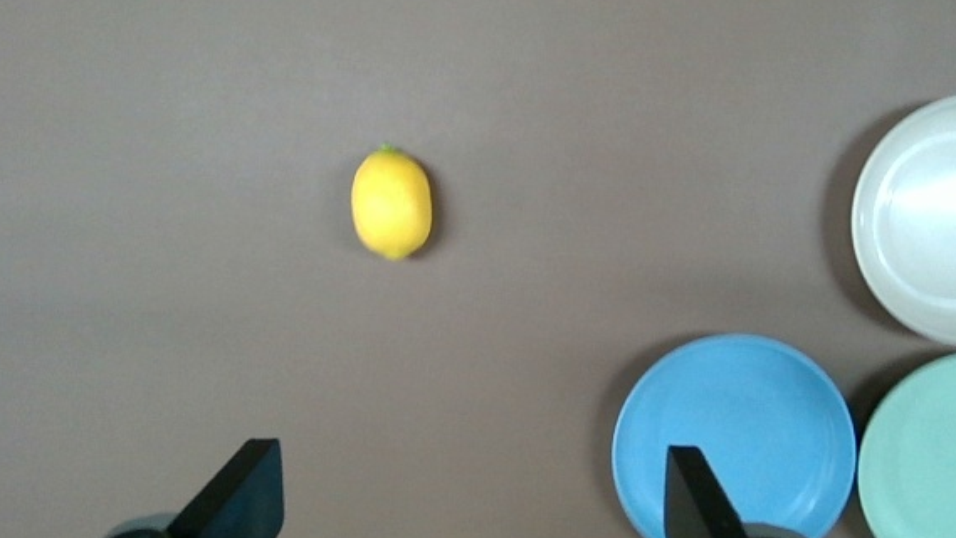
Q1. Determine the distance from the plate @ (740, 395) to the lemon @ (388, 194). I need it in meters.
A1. 0.334 meters

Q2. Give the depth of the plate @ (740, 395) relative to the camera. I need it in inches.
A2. 21.5 inches, roughly.

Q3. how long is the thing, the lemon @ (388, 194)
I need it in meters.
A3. 0.091 meters, roughly.

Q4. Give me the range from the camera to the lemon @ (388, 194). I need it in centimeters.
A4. I'd say 50.7 centimeters.

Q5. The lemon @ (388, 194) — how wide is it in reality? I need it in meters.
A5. Just about 0.062 meters.

